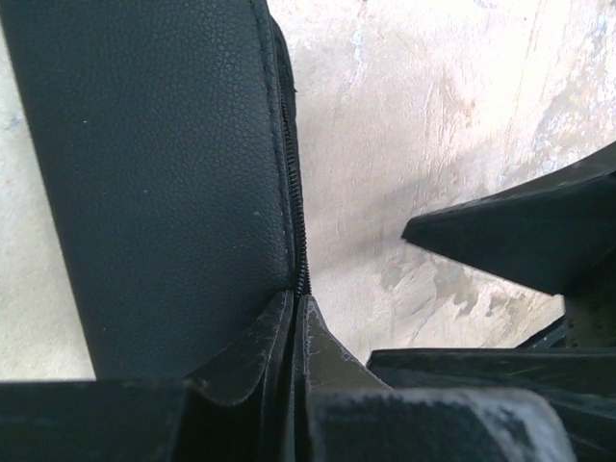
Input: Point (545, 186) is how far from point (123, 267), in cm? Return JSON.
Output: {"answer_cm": 15.9}
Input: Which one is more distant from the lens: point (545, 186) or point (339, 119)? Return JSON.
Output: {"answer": "point (339, 119)"}
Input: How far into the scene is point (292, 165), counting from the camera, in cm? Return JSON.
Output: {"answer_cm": 14.8}
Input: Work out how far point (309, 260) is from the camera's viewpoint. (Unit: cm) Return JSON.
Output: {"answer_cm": 21.9}
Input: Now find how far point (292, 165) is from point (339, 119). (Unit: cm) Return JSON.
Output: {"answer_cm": 7.1}
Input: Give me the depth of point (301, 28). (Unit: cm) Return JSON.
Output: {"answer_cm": 19.0}
